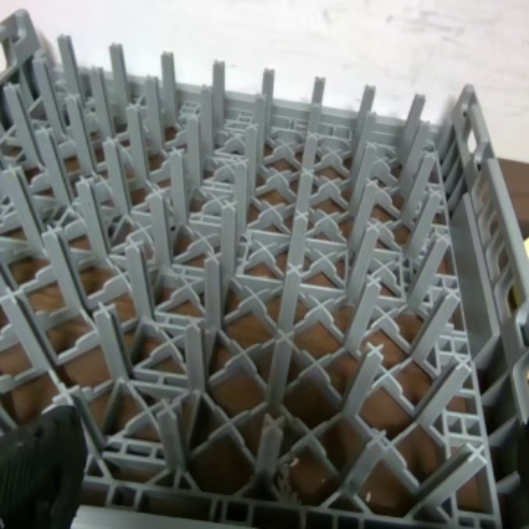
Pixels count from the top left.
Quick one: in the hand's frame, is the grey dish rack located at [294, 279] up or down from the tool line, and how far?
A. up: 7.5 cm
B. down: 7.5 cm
B

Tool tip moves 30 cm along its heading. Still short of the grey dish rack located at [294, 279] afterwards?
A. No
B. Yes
A

